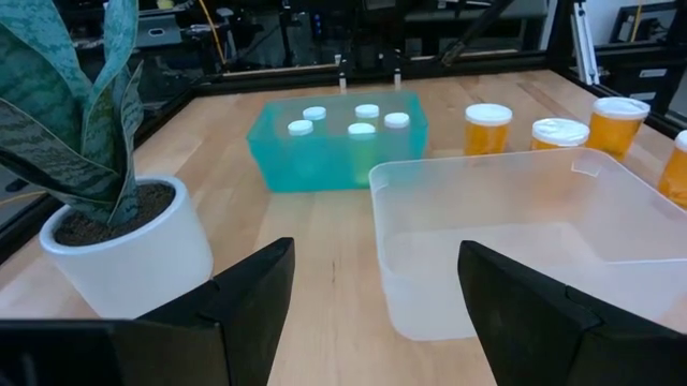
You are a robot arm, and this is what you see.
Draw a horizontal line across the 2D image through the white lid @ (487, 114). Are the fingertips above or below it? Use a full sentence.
The fingertips appear below the white lid @ (487, 114) in the 2D image.
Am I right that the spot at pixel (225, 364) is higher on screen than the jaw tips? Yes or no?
No.
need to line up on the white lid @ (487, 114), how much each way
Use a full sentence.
To point right at the white lid @ (487, 114), I need to shift 137 millimetres to the right and 13 millimetres up.
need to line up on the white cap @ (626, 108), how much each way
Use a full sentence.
To point right at the white cap @ (626, 108), I need to shift 268 millimetres to the right and 21 millimetres up.
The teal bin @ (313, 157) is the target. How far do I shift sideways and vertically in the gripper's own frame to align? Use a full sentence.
The in-plane displacement from the gripper axis to the teal bin @ (313, 157) amounts to 46 millimetres to the left and 30 millimetres down.
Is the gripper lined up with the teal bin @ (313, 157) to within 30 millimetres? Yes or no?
no
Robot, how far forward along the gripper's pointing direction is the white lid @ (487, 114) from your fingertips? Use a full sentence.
The gripper's remaining advance to be level with the white lid @ (487, 114) is 274 millimetres.
